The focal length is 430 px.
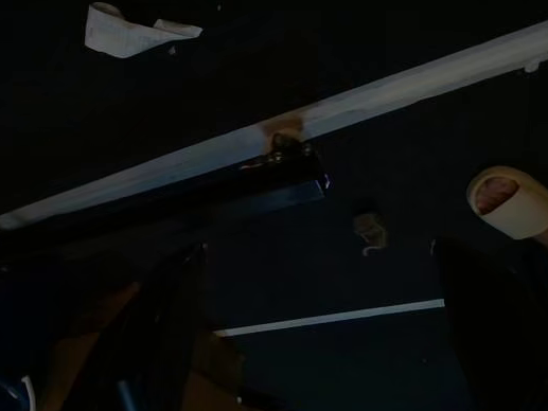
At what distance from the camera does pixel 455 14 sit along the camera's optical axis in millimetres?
409

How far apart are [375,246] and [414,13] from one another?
1.263 feet

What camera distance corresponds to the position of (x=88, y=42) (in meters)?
0.424

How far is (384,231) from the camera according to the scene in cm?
67.0

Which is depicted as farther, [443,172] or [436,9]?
[443,172]

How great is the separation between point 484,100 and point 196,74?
0.337 metres

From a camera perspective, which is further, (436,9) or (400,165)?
(400,165)

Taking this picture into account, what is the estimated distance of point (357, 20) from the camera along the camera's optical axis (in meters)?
0.406

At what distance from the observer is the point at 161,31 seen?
41.5 centimetres

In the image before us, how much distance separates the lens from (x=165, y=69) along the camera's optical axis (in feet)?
1.460

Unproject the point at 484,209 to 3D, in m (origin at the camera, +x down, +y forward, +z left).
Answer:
(0.006, 0.644, -0.321)

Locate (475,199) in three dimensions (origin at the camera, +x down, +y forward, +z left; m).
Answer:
(-0.009, 0.633, -0.301)

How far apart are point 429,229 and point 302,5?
432 mm

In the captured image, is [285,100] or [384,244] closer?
[285,100]

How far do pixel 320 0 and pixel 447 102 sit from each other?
0.206 meters

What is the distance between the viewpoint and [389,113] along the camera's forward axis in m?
0.505

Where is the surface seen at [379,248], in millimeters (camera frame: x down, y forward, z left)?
(70, 703, -174)

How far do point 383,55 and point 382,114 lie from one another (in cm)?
8.2

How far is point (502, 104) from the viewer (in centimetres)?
50.7

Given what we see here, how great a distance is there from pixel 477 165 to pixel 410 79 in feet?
0.685

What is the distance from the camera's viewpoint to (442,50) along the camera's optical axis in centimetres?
43.8
